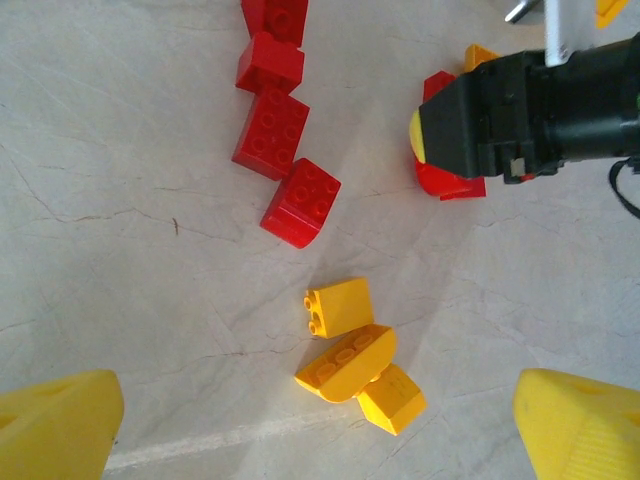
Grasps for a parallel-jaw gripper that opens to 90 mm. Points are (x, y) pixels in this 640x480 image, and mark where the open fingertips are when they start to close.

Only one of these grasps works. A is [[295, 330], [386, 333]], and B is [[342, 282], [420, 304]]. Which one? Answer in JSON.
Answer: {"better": "A", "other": "finger_hits_object"}

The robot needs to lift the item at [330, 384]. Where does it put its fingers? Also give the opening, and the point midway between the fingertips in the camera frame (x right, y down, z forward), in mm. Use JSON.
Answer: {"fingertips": [[294, 320], [377, 302]], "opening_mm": 65, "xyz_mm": [16, 46, 260]}

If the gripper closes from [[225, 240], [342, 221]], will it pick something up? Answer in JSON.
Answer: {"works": false, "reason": "slips"}

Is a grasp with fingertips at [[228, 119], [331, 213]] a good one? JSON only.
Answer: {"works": true}

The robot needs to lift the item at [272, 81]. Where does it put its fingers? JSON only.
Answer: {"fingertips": [[195, 151], [327, 144]]}

